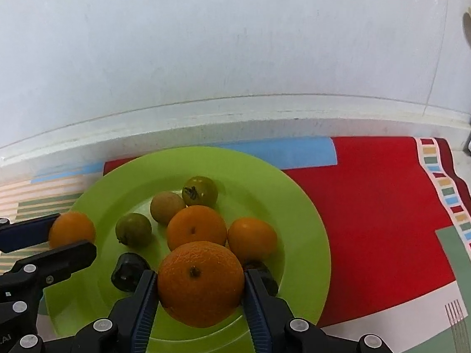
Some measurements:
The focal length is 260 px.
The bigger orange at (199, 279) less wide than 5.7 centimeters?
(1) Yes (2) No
1
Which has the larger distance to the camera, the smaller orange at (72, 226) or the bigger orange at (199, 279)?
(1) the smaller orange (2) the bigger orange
1
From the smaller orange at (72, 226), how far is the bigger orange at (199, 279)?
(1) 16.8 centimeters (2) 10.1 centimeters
2
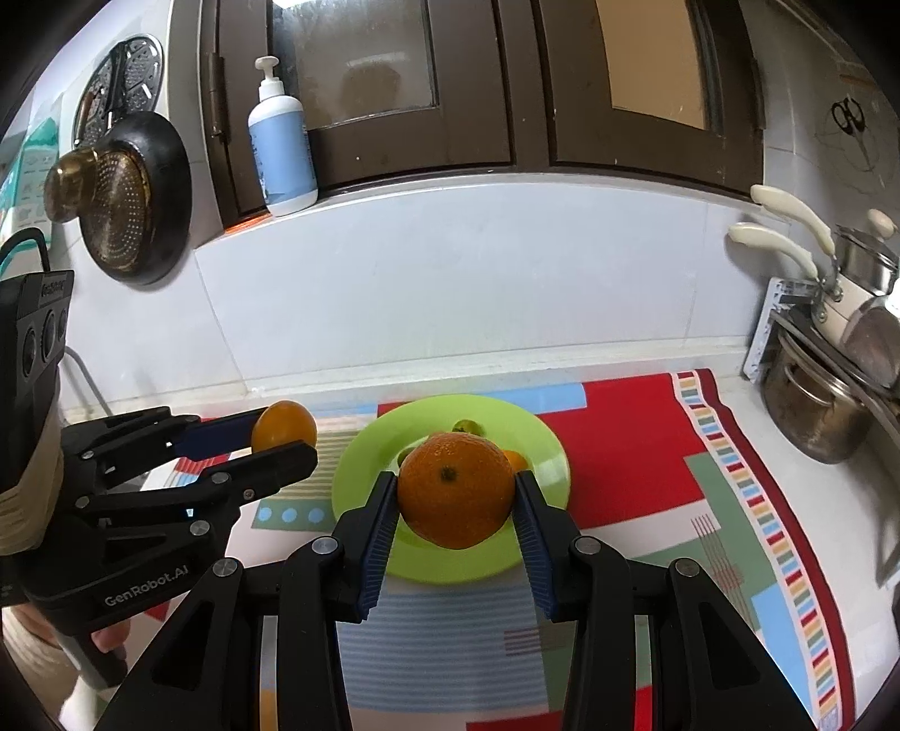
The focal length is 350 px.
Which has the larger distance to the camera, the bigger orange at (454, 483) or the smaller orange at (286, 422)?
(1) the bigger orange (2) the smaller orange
2
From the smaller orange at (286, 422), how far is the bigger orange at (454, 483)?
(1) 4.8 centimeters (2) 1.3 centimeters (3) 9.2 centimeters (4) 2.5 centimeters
3
